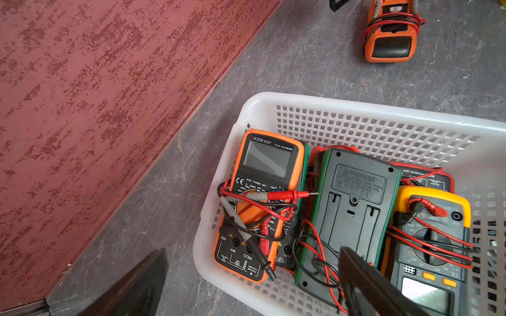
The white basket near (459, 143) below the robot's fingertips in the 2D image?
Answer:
No.
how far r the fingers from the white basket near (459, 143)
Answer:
298 millimeters away.
